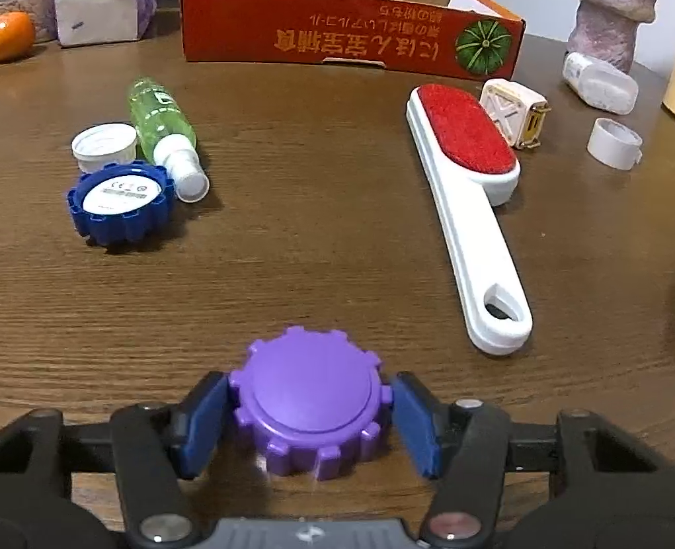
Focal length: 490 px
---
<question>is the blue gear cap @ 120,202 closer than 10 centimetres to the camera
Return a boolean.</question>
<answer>false</answer>
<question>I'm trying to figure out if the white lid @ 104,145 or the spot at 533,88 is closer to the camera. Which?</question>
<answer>the white lid @ 104,145</answer>
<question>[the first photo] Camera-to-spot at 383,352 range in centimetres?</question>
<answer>approx. 18.9 centimetres</answer>
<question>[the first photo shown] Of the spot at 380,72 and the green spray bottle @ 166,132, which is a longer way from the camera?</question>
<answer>the spot at 380,72</answer>
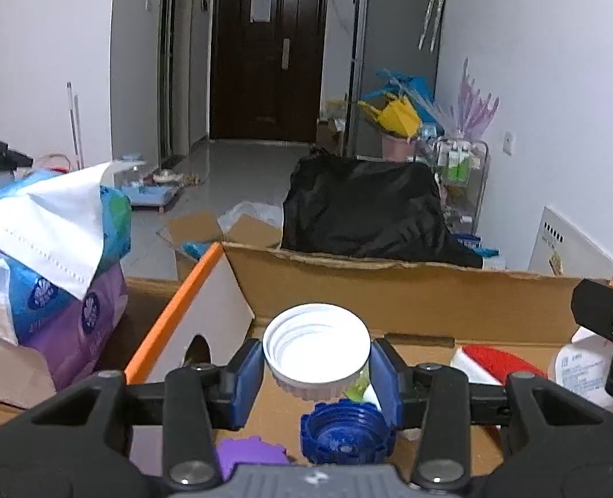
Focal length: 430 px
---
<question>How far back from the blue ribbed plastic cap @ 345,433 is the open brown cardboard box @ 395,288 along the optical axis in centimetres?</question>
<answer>approx. 8.9 centimetres</answer>
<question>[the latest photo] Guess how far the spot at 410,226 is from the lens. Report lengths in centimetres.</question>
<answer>approx. 128.8 centimetres</answer>
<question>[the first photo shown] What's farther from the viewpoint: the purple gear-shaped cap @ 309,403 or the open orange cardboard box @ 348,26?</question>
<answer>the open orange cardboard box</answer>
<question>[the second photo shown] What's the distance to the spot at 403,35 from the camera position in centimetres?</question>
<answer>approx. 240.9 centimetres</answer>
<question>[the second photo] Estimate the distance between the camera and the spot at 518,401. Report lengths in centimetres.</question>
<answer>approx. 8.1 centimetres</answer>
